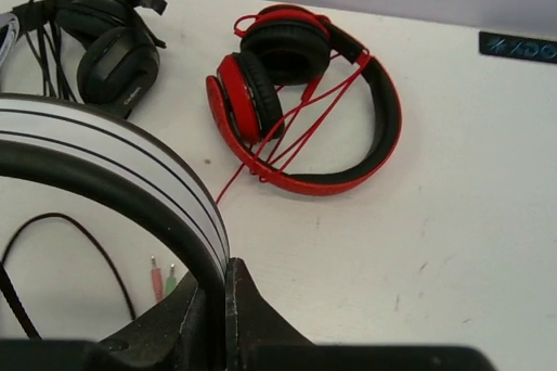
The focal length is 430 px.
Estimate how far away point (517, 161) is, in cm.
42.9
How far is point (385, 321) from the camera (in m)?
0.385
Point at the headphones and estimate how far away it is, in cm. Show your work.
Location: (289, 41)
Opposite edges: (234, 53), (381, 165)
Size in pixels = √((381 - 234)² + (165 - 53)²) = 185 px
True size ≈ 16.7 cm
Distance from the camera = focal length × true size / size in pixels = 430 × 16.7 / 185 = 38.8 cm
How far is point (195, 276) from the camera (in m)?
0.110
